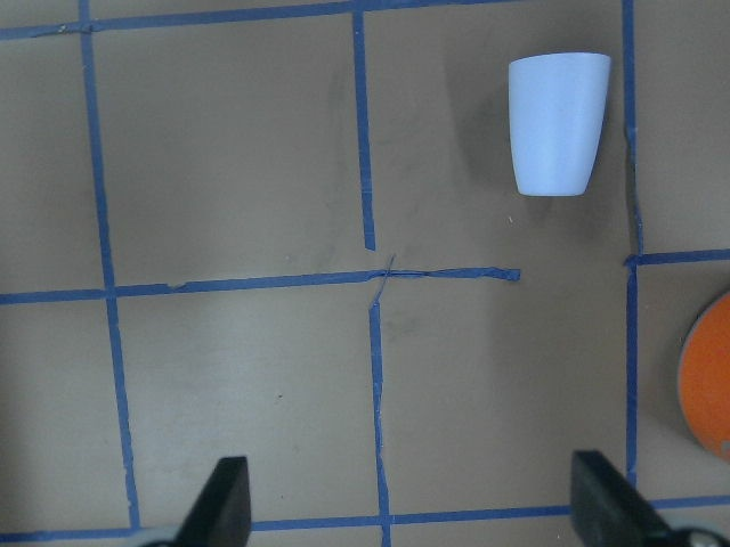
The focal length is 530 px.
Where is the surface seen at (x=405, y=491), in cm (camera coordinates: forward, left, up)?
(51.2, -3.8, -20.9)

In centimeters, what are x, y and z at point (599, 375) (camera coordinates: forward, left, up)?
(49.6, -21.8, -9.4)

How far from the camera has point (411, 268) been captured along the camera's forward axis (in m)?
0.487

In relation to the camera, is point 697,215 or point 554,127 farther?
point 697,215

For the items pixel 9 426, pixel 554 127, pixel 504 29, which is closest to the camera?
pixel 554 127

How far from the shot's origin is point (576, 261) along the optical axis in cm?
48.4

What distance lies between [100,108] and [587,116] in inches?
16.32

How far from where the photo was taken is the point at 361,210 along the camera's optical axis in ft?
1.579

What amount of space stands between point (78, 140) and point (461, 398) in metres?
0.424

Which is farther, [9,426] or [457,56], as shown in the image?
[9,426]

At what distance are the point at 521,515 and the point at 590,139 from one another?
355 mm

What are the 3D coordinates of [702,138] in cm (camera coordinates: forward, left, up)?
(47.0, -29.9, 12.2)

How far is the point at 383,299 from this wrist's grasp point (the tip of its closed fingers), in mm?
332

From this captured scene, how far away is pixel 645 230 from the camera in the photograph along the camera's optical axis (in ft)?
1.575

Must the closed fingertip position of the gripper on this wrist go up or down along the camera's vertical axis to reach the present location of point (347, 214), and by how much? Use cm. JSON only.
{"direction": "up", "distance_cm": 11.3}

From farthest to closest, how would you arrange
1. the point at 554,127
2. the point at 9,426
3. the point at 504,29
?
1. the point at 9,426
2. the point at 504,29
3. the point at 554,127

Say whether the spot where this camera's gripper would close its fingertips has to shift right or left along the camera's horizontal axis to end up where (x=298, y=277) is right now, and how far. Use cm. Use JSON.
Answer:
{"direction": "left", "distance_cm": 7.5}

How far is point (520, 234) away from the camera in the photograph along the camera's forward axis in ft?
1.582

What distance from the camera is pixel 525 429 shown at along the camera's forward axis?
503mm

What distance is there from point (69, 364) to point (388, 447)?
0.314 metres

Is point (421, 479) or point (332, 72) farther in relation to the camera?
point (421, 479)

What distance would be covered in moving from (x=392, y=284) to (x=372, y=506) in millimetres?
219

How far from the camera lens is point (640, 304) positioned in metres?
0.487

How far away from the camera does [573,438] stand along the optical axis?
50.3 centimetres

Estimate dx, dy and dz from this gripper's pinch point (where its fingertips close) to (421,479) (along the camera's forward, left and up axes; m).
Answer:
(0.349, -0.041, -0.139)

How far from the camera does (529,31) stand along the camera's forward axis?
1.519ft

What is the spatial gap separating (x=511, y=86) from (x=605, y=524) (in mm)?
377
